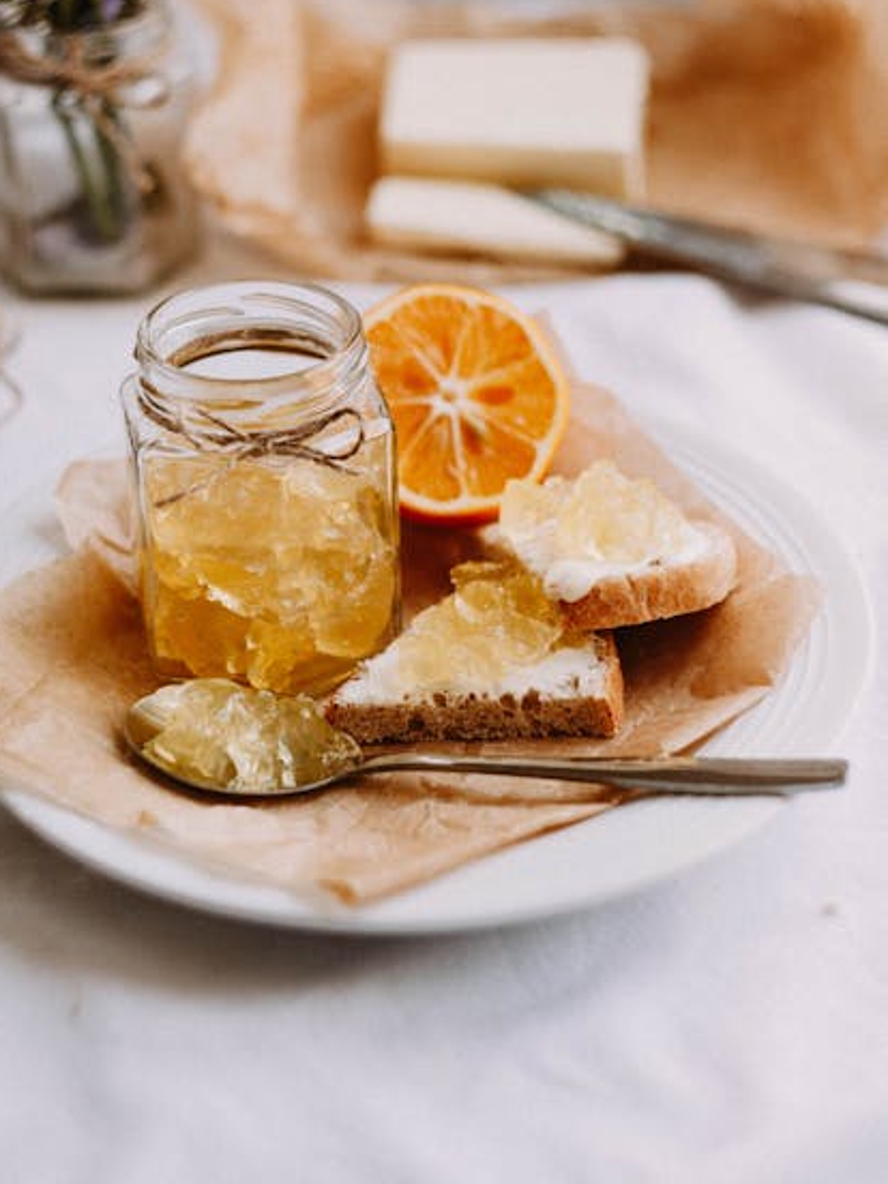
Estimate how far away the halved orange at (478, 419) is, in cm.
54.0
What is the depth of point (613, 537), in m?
0.480
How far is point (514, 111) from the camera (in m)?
0.736
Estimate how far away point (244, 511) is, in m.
0.481
